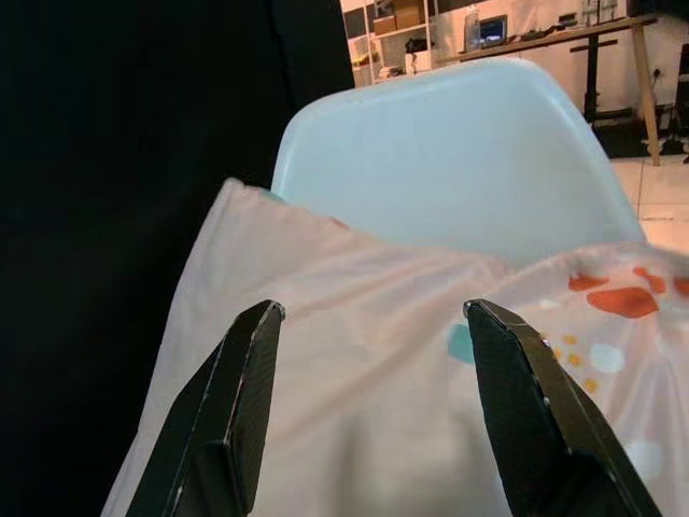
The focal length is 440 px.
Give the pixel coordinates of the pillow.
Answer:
(377, 366)

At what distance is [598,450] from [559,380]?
1.3 centimetres

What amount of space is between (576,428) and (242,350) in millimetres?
60

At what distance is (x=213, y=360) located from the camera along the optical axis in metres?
0.086

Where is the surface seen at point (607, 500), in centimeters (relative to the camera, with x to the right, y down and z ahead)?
(3.9, 3.6, 6.6)

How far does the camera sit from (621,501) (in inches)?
2.54

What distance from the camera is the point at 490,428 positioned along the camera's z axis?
100 mm

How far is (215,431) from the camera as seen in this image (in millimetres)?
70

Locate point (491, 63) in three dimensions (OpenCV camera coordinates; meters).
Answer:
(0.144, -0.196, 0.443)

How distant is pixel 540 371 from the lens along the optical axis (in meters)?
0.081

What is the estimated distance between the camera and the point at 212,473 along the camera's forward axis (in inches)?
2.76

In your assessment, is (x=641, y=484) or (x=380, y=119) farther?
(x=380, y=119)

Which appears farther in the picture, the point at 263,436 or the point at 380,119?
the point at 380,119

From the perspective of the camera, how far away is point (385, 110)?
1.599 ft

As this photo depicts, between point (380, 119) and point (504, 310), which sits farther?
point (380, 119)

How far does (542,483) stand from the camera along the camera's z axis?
7.5 centimetres
